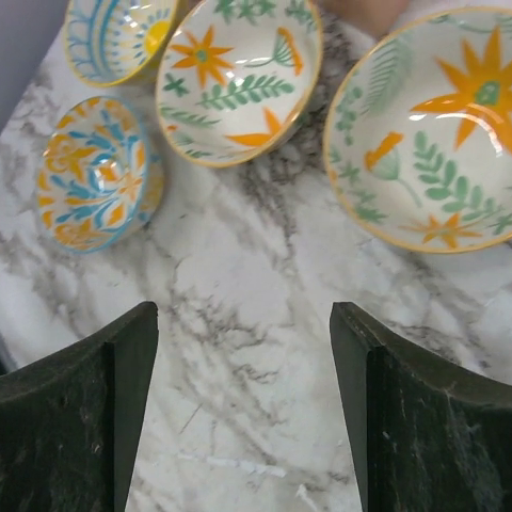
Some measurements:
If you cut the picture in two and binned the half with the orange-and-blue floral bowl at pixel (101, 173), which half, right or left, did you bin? Left.
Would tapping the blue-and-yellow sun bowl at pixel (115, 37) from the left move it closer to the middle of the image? Yes.
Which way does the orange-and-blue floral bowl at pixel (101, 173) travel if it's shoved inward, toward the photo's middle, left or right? Right.
